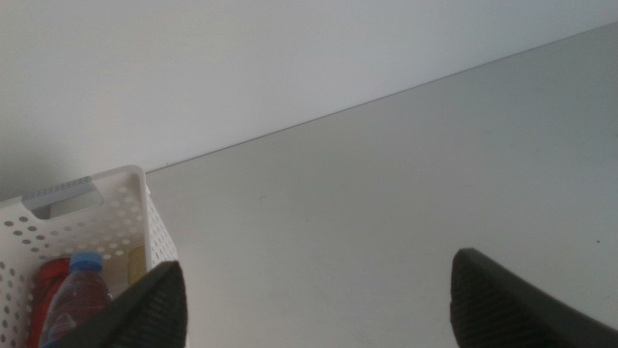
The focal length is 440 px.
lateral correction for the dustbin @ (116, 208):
Left
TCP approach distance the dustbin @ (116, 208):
13.8 in
